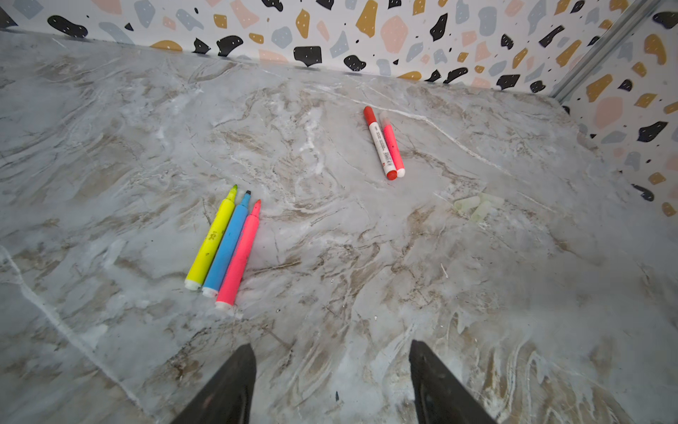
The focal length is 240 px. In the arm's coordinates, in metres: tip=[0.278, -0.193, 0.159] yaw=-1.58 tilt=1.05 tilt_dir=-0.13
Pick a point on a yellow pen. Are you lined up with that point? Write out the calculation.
Yellow pen: pixel (211, 240)
Going straight down, the gripper lands at: (300, 377)
Gap right in the image ≈ -0.102 m
Gap up in the image ≈ 0.113 m
Image right, in the arm's axes = (cos(yaw), sin(yaw)) = (cos(-1.58), sin(-1.58)) = (-0.009, -1.000)
Image up, in the arm's axes = (-sin(yaw), cos(yaw)) = (1.000, -0.009)
Move = gap right × image right + gap up × image up = -0.102 × (-0.009, -1.000) + 0.113 × (1.000, -0.009) = (0.114, 0.101) m
Goal = tip + move = (0.278, -0.193) + (0.114, 0.101) = (0.392, -0.092) m
Distance to move = √(0.114² + 0.101²) = 0.152 m
Lined up (within 0.02 m)? 0.152 ≥ 0.02, so no
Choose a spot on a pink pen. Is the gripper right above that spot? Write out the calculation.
Pink pen: pixel (240, 257)
Going straight down, the gripper lands at: (300, 377)
Gap right in the image ≈ -0.070 m
Gap up in the image ≈ 0.098 m
Image right, in the arm's axes = (cos(yaw), sin(yaw)) = (cos(-1.58), sin(-1.58)) = (-0.009, -1.000)
Image up, in the arm's axes = (-sin(yaw), cos(yaw)) = (1.000, -0.009)
Move = gap right × image right + gap up × image up = -0.070 × (-0.009, -1.000) + 0.098 × (1.000, -0.009) = (0.099, 0.069) m
Goal = tip + move = (0.278, -0.193) + (0.099, 0.069) = (0.377, -0.124) m
Distance to move = √(0.099² + 0.069²) = 0.121 m
Lined up (within 0.02 m)? 0.121 ≥ 0.02, so no
